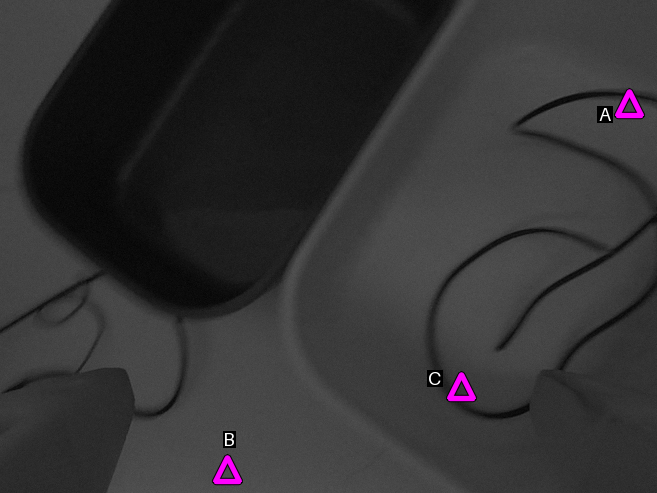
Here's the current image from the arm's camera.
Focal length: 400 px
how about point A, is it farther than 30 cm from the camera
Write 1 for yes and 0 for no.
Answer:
0
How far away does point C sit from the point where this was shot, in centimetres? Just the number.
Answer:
22.2
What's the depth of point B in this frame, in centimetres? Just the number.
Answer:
23.7
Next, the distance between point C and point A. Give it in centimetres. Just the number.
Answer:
18.7
